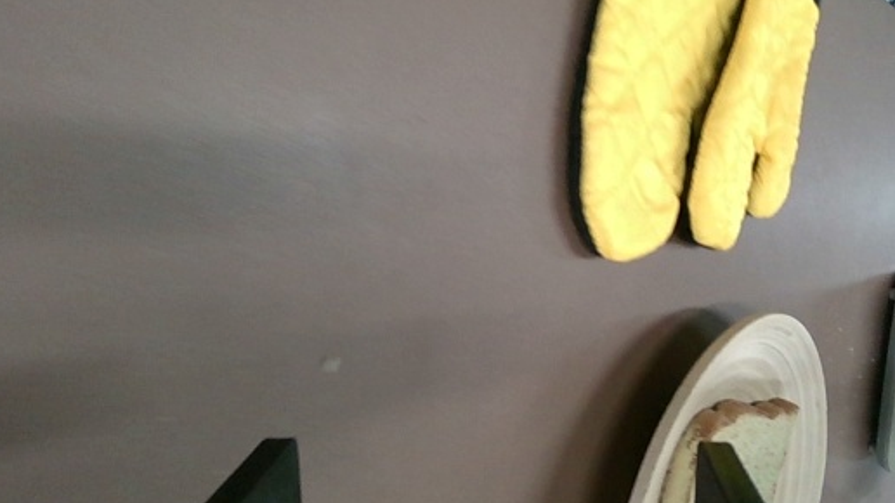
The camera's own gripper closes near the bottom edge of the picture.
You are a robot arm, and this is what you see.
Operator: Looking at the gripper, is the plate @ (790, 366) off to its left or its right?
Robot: Right.
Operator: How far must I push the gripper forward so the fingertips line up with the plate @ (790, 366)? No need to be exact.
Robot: 0.34 m.
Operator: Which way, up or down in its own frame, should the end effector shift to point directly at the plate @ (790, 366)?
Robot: Down.
